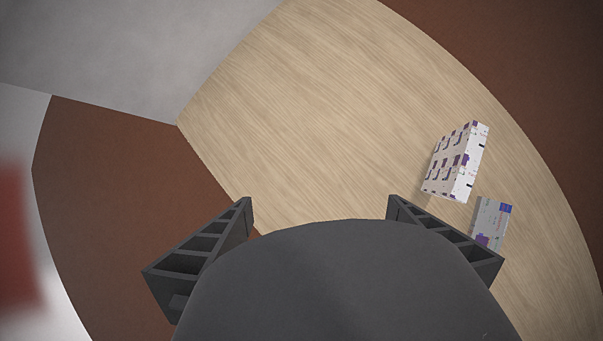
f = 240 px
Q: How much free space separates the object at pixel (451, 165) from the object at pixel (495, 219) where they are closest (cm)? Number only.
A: 9
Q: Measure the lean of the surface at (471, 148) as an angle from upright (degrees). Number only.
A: 89
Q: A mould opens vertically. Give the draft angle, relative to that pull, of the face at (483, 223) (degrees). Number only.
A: 90
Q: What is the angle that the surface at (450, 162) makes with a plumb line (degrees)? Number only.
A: 0
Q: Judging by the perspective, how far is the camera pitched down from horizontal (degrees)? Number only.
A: 75
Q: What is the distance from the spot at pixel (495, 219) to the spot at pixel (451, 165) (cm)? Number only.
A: 20
